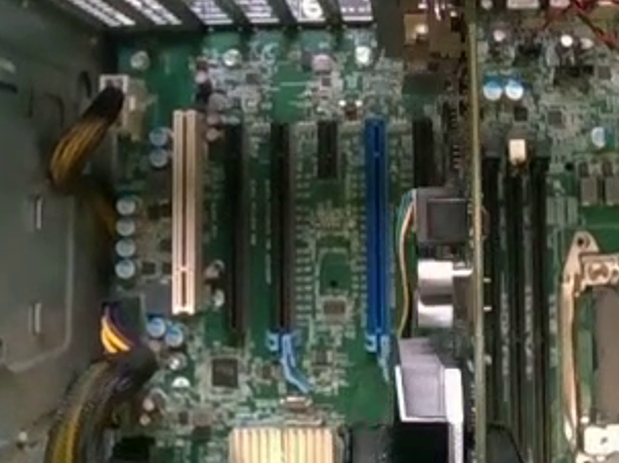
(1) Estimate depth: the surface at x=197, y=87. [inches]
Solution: 14.2 in
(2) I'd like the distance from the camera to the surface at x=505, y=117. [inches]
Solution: 13.6 in
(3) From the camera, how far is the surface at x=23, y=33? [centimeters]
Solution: 29.4 cm
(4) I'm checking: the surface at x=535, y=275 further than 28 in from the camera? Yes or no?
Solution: no
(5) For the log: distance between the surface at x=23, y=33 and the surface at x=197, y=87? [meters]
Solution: 0.085 m
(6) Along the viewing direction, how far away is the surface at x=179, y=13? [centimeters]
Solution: 33.1 cm
